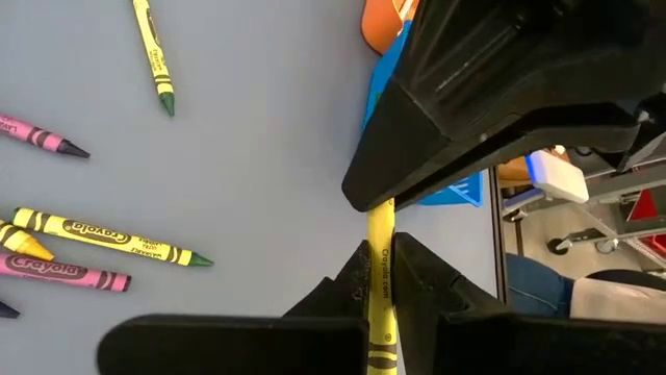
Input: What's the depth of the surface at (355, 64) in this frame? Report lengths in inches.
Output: 13
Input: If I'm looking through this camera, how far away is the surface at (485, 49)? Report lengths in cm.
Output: 8
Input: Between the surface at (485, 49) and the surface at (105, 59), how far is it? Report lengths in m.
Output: 0.21
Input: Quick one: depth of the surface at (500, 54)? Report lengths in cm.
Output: 7
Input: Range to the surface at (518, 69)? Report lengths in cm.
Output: 7
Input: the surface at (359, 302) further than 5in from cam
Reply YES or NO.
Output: NO
